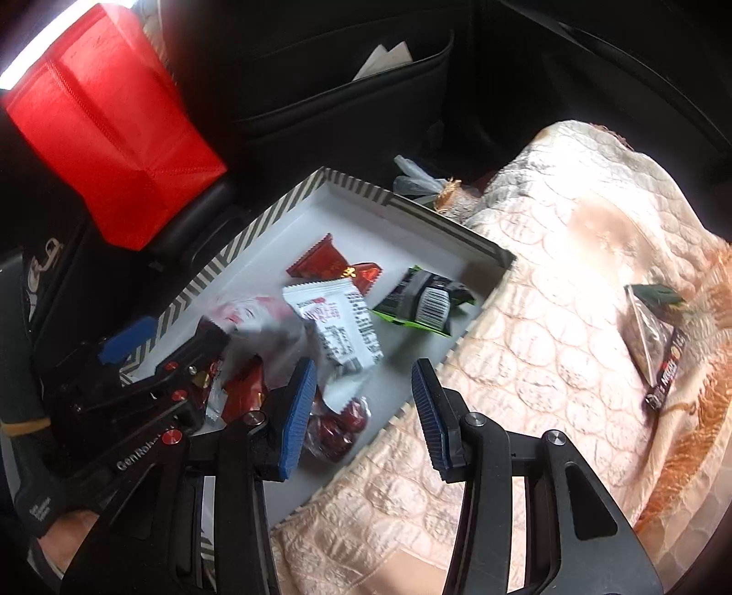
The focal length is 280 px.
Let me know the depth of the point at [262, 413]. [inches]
The camera is 3.2in from the point at [262, 413].
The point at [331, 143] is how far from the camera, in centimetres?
31.6cm.
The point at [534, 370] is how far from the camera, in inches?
Maybe 6.7in.
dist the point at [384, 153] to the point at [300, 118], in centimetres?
Roughly 18.5cm in a straight line.
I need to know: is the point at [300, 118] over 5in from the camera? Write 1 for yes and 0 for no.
1
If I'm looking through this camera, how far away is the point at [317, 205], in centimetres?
The point at [317, 205] sits about 30.0cm away.
